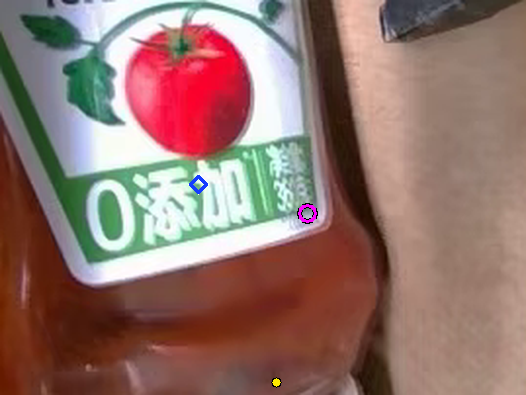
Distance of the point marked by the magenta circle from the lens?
10.1 centimeters
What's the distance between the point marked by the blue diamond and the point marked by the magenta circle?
1.6 centimeters
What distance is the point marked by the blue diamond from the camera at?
9.2 centimeters
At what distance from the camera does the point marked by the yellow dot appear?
9.9 centimeters
